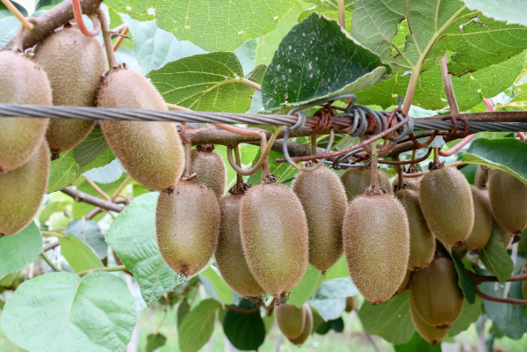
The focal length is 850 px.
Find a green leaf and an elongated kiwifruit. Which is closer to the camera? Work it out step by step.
Green leaf: at (317, 65), depth ≈ 53.0 cm
Elongated kiwifruit: at (70, 81), depth ≈ 45.8 cm
Comparison: 45.8 < 53.0
Closer: elongated kiwifruit
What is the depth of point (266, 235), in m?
0.493
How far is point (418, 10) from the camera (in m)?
0.570
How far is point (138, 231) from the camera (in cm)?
69.8
